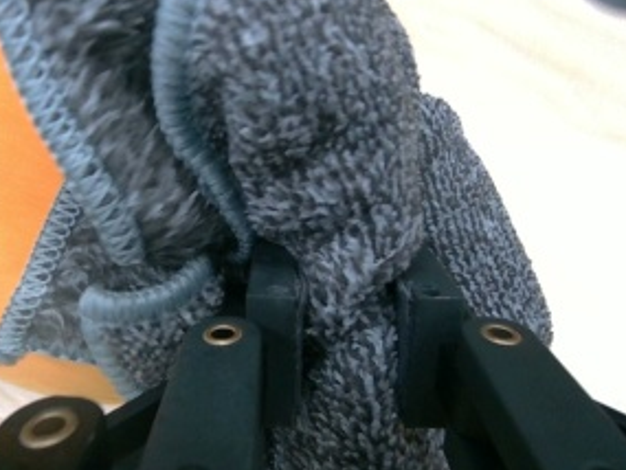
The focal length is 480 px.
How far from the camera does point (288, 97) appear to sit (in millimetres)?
69

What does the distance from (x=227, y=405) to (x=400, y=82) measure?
0.056 meters

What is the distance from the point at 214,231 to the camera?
0.277ft

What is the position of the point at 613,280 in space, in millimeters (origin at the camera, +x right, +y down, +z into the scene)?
(110, 16, 179)

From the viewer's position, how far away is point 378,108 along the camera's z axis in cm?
7.5

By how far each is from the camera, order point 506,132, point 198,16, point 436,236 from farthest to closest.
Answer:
point 506,132 → point 436,236 → point 198,16

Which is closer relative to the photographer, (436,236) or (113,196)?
(113,196)

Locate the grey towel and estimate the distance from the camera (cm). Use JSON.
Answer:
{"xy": [310, 130], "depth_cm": 7.2}

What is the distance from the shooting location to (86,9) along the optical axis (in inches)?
2.57

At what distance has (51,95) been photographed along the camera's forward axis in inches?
2.68

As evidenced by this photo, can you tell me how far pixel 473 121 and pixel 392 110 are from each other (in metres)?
0.143

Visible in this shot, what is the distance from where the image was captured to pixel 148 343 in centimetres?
8.6

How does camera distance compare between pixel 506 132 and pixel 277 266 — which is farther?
pixel 506 132

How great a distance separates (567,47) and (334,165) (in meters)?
0.203

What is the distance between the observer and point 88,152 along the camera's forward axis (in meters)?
0.071

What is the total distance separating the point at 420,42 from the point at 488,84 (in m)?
0.037

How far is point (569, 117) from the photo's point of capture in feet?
0.682

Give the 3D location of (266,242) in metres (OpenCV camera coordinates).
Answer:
(-0.009, 0.001, 0.088)
